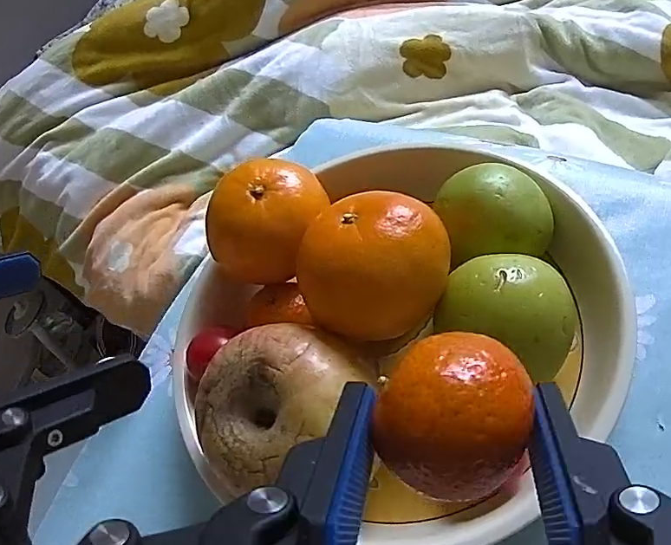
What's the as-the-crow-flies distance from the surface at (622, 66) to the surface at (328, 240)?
54cm.
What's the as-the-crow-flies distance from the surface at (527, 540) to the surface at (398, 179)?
18cm.
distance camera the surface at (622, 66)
54cm.
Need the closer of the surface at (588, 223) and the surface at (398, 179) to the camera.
The surface at (588, 223).
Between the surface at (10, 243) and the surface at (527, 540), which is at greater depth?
The surface at (10, 243).
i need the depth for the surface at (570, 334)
18cm.
